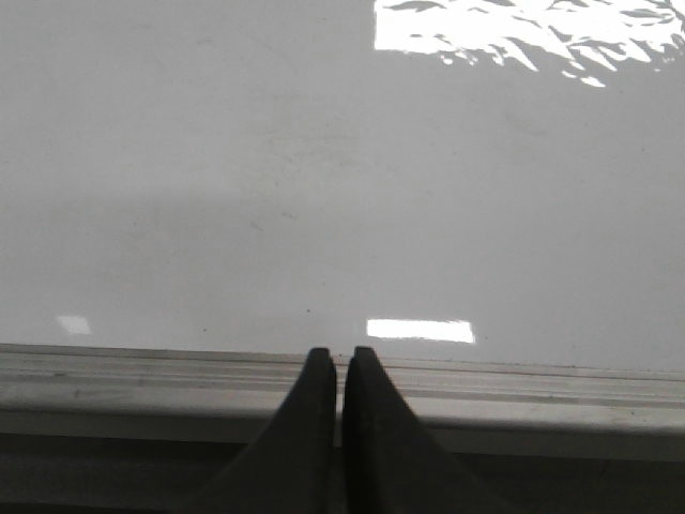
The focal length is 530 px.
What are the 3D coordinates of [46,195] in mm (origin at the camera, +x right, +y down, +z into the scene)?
(-102, -14, 183)

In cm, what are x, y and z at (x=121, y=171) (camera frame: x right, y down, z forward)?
(-7.7, -2.2, 18.4)

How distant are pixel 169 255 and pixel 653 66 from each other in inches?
7.08

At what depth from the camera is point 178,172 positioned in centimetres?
18.4

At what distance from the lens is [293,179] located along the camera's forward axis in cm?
18.4

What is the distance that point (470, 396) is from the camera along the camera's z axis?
17.6 centimetres

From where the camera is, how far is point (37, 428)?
166 mm

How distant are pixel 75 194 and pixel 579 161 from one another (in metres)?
0.174

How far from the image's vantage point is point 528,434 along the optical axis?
0.574ft

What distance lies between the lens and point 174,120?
0.185 meters

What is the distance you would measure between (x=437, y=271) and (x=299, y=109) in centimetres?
7.4

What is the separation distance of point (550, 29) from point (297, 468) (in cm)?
17.5

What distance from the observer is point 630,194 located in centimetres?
18.2

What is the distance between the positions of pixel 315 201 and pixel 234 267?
0.036 metres

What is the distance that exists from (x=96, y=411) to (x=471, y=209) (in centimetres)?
13.8

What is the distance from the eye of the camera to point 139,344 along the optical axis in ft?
0.584

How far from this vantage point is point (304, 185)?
183 millimetres

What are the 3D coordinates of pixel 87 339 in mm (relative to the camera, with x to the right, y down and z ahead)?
(-86, 35, 179)
